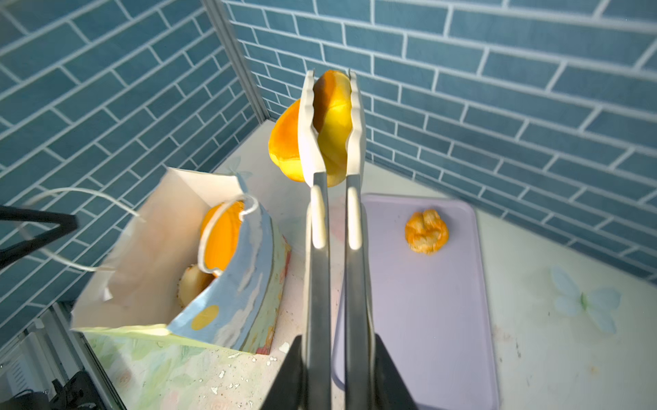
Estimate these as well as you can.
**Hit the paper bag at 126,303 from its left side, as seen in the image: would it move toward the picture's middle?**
yes

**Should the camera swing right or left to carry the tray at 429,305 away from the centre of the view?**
left

